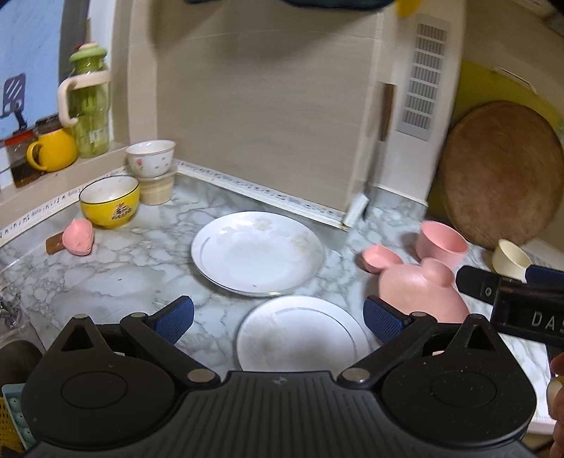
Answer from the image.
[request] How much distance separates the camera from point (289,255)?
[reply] approximately 0.45 meters
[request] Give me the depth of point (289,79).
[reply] approximately 0.37 meters
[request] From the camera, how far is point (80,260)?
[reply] approximately 0.37 meters
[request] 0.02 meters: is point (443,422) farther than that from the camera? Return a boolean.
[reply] true
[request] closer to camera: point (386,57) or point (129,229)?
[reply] point (386,57)
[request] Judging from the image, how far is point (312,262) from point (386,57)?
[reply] approximately 0.39 meters
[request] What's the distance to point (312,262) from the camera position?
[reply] approximately 0.42 meters
